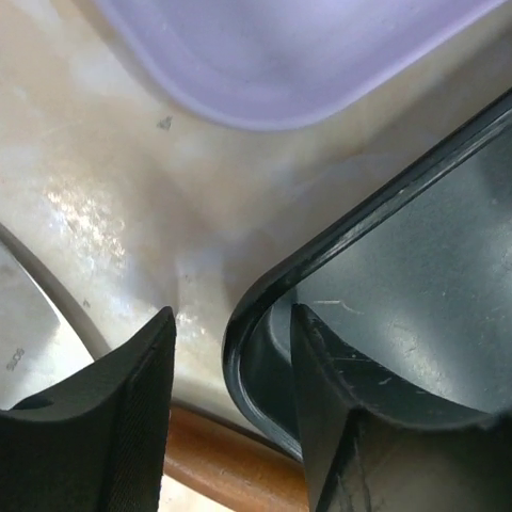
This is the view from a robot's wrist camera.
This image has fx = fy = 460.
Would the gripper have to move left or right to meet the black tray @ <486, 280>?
right
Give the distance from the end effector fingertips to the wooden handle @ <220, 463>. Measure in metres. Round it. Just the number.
0.05
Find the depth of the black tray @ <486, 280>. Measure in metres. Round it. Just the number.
0.15
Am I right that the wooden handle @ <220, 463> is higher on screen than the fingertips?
no
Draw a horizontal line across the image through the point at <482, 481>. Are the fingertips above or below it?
above
